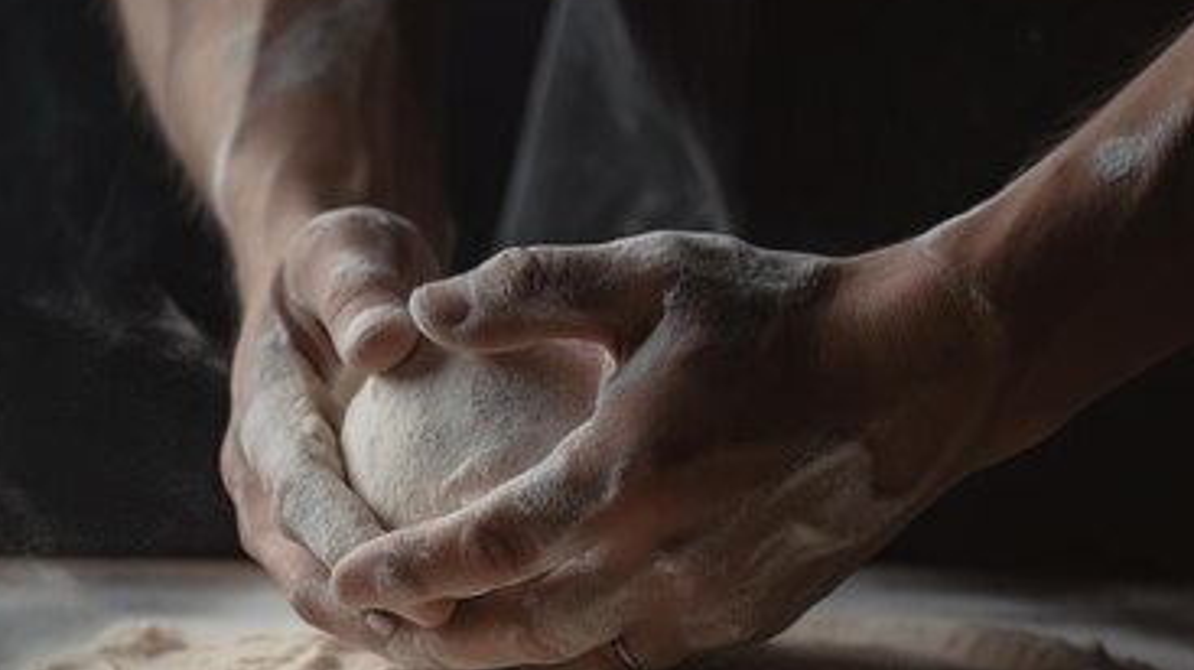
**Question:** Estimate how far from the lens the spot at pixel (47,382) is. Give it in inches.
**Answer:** Roughly 54.1 in from the viewpoint.

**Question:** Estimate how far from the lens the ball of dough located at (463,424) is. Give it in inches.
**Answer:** Roughly 39.4 in from the viewpoint.

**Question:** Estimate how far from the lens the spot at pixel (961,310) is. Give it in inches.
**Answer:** Roughly 38.3 in from the viewpoint.

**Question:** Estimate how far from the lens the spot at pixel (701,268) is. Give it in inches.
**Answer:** Roughly 38.0 in from the viewpoint.

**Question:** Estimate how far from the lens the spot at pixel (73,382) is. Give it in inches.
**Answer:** Roughly 54.1 in from the viewpoint.

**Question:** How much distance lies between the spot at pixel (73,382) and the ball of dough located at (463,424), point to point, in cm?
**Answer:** That's roughly 40.7 cm.

